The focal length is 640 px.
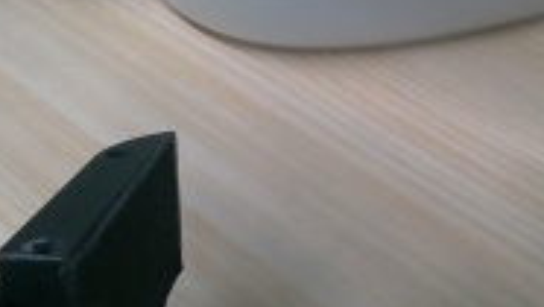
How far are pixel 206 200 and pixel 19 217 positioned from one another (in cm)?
3.7

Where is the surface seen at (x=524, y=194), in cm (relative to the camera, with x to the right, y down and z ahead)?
(5.1, 0.8, 12.3)

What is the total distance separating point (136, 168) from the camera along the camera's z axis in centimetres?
8.1

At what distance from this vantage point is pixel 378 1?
13.3cm

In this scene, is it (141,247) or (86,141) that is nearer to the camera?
(141,247)

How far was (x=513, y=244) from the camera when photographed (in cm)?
11.8

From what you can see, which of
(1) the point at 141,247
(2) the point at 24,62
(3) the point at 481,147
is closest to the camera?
(1) the point at 141,247

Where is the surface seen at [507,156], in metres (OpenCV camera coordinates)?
(0.049, 0.001, 0.128)

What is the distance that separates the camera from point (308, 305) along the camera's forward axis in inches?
4.60

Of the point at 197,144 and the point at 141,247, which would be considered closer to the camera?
the point at 141,247

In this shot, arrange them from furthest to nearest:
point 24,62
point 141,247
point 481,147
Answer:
1. point 24,62
2. point 481,147
3. point 141,247

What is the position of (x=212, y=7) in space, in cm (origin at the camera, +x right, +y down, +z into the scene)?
(-1.3, -3.3, 14.2)

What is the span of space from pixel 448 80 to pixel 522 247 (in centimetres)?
4.1

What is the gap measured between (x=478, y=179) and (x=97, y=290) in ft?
0.275

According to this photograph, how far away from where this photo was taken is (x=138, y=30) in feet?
0.511

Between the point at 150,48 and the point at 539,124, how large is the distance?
0.296 ft

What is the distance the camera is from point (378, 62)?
14.4cm

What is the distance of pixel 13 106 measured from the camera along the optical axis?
147 millimetres

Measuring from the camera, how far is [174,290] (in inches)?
4.76

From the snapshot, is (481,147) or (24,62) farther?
(24,62)

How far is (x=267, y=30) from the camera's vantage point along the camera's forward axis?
0.464 ft

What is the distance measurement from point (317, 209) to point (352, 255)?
12 millimetres
